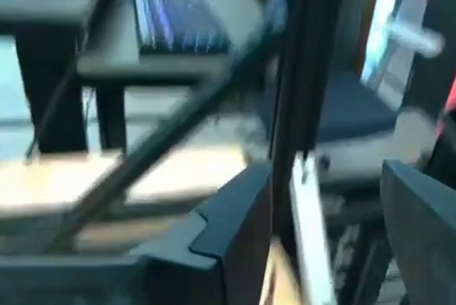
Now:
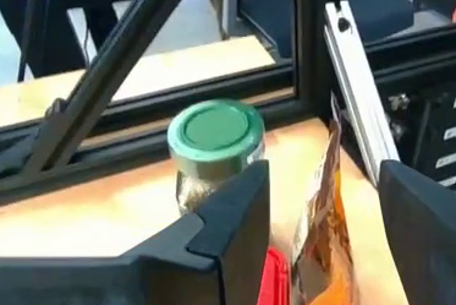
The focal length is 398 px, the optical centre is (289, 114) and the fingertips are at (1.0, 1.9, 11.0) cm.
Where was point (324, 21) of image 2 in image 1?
[290, 173]
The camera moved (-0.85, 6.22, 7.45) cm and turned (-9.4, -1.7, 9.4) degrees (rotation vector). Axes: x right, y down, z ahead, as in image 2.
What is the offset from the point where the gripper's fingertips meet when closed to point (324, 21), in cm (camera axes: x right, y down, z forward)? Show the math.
In image 1: (290, 173)
Lens distortion: small
Corrected for the turn = (290, 173) rotated by (9.4, 1.7, -9.4) degrees = (306, 106)
Parallax in y = 106 - 21 = 85 px
Pixels from centre = 106 - 114 = -8 px
Depth = (focal length × move down - pixels from centre × move ahead) / parallax = (398 × 6.22 - (-8) × 7.45) / 85 = (2475.56 - (-59.6)) / 85 = 2535.16 / 85 = 29.8 cm
Right of the camera = (x - centre x) × depth / focal length = (324 - 289) × 29.8 / 398 = 2.6 cm
Down from the camera = (y - centre y) × depth / focal length = (21 - 114) × 29.8 / 398 = -7.0 cm
From the fingertips = (right, down, depth) - fingertips = (2.6, -7.0, 29.8) - (1.0, 1.9, 11.0) = (1.6, -8.9, 18.8) cm
If I closed now, would that point be between the fingertips? no
